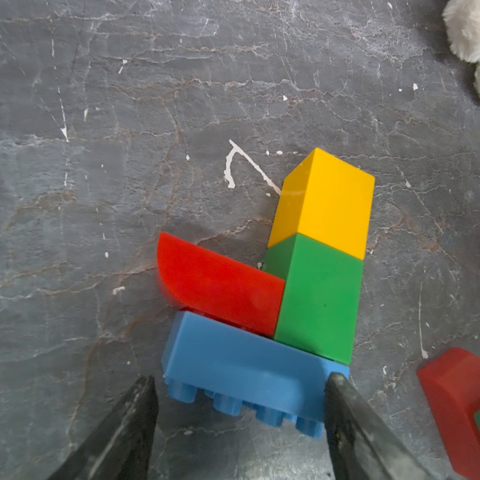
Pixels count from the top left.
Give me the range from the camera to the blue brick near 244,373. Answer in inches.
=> 3.6in
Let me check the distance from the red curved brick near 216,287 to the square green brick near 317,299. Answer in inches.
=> 1.5in
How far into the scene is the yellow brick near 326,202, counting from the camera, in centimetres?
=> 11.8cm
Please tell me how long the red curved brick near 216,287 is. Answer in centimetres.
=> 4.5cm
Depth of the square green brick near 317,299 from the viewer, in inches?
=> 4.2in
